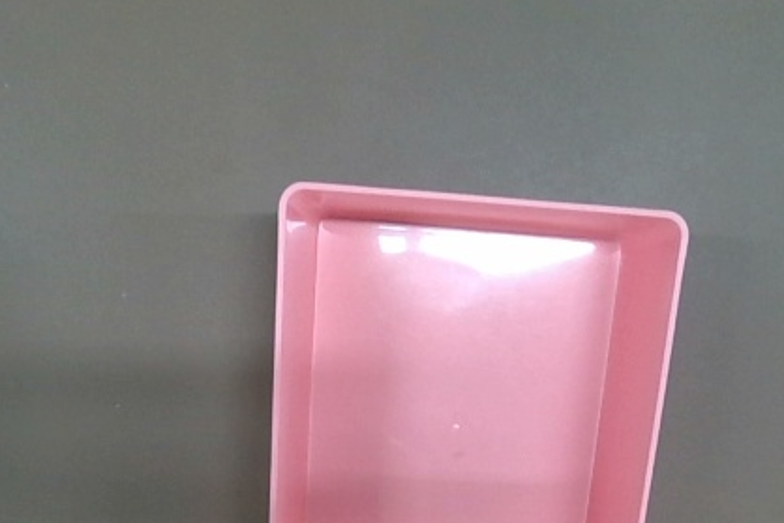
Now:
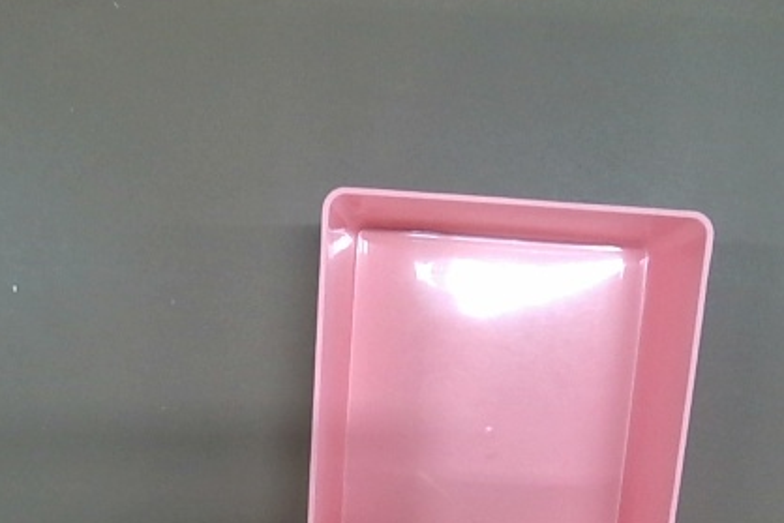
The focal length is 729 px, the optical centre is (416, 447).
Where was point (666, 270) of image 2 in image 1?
[640, 268]
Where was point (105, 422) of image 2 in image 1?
[56, 421]
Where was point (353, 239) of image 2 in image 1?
[313, 232]
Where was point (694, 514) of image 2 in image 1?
[663, 511]
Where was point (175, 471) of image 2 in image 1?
[131, 471]
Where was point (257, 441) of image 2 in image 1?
[217, 440]
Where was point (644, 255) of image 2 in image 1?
[616, 250]
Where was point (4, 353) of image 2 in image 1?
out of view
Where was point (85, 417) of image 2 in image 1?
[34, 415]
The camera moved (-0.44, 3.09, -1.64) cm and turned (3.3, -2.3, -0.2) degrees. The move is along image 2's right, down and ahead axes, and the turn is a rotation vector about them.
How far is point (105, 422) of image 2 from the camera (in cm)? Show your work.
In image 1: (56, 421)
Lens distortion: small
With the camera's turn undone = (56, 421) rotated by (-3.3, 2.3, 0.2) degrees = (92, 462)
Parallax in y = 462 - 422 = 40 px
Pixels from centre = 462 - 447 = 15 px
Depth = (focal length * move down - pixels from centre * move ahead) / parallax = (729 * 3.09 - 15 * (-1.64)) / 40 = (2252.61 - (-24.6)) / 40 = 2277.21 / 40 = 56.9 cm
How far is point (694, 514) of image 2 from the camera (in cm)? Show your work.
In image 1: (663, 511)
Lens distortion: small
With the camera's turn undone = (663, 511) rotated by (-3.3, 2.3, 0.2) degrees = (698, 556)
Parallax in y = 556 - 514 = 42 px
Pixels from centre = 556 - 447 = 109 px
Depth = (focal length * move down - pixels from centre * move ahead) / parallax = (729 * 3.09 - 109 * (-1.64)) / 42 = (2252.61 - (-178.76)) / 42 = 2431.37 / 42 = 57.9 cm
